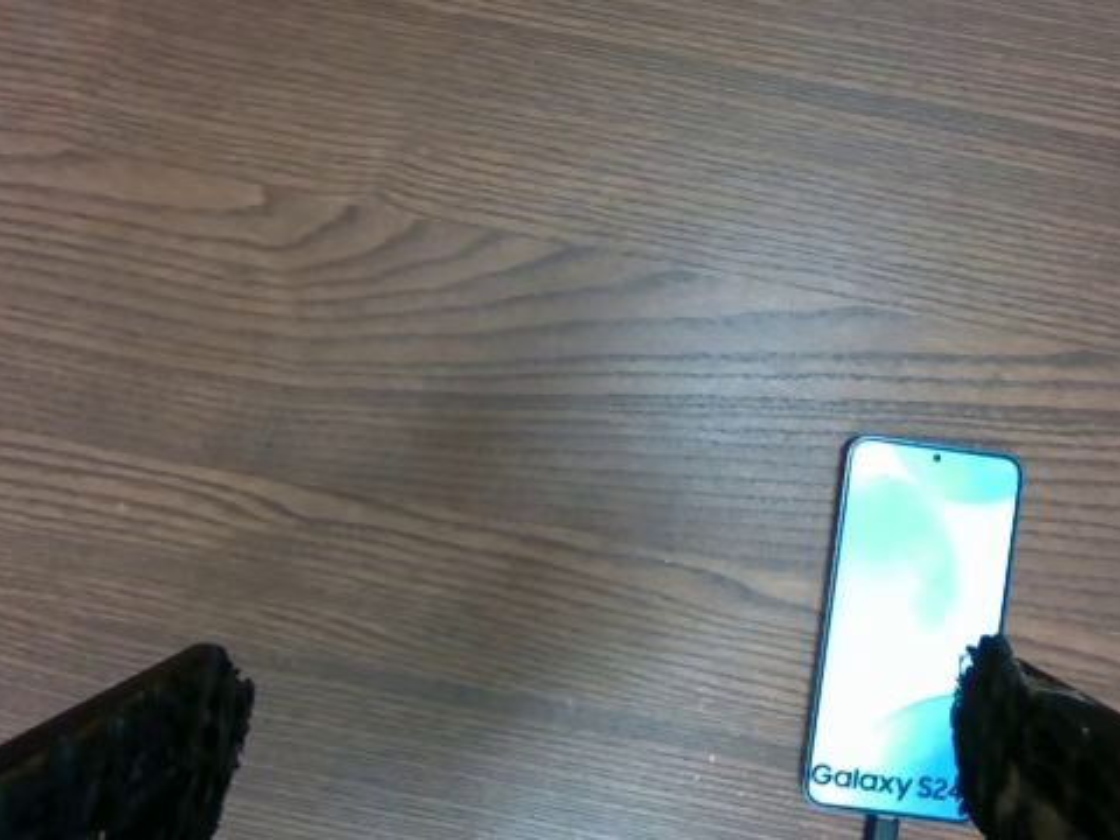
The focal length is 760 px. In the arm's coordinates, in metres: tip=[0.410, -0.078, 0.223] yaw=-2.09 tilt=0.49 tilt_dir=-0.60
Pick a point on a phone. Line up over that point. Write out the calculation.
Phone: at (927, 509)
Where the gripper would land: (585, 515)
Error right in the image ≈ 0.144 m
Error up in the image ≈ 0.004 m
Image right, in the arm's axes = (cos(yaw), sin(yaw)) = (cos(-2.09), sin(-2.09)) = (-0.496, -0.868)
Image up, in the arm's axes = (-sin(yaw), cos(yaw)) = (0.868, -0.496)
Move = error right × image right + error up × image up = 0.144 × (-0.496, -0.868) + 0.004 × (0.868, -0.496) = (-0.068, -0.127) m
Target = tip + move = (0.410, -0.078) + (-0.068, -0.127) = (0.342, -0.205) m
Distance to move = √((-0.068)² + (-0.127)²) = 0.144 m
Lined up before moving (within 0.02 m)? 0.144 ≥ 0.02, so no
